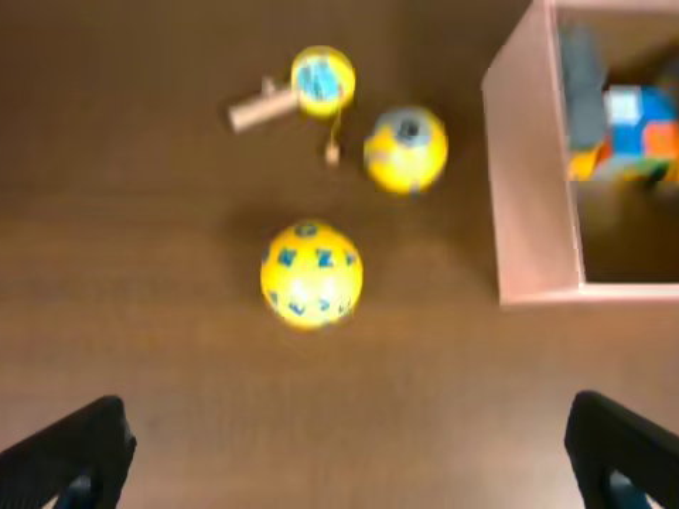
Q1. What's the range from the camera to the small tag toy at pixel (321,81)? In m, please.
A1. About 0.351 meters

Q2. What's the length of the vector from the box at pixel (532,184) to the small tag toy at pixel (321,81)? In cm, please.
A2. About 17.4 centimeters

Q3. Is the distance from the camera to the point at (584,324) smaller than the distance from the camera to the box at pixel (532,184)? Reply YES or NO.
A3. NO

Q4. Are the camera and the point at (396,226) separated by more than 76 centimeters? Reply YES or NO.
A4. NO

